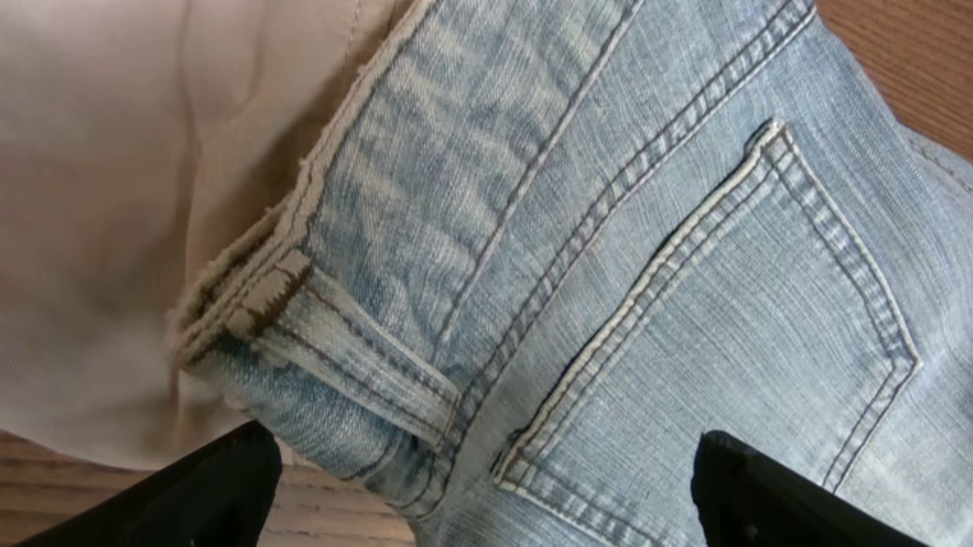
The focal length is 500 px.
Prompt: Tell me the sideways distance I'd have to cover to line up with the beige shorts near <91, 181>. (in mm)
Response: 73 mm left.

Prompt: Vertically, in the gripper's view, how far is the beige shorts near <91, 181> from the jaws' center line, in mm?
Response: 48 mm up.

Prompt: By how much should the gripper move forward to bring its tips level with the beige shorts near <91, 181>, in mm?
Response: About 19 mm.

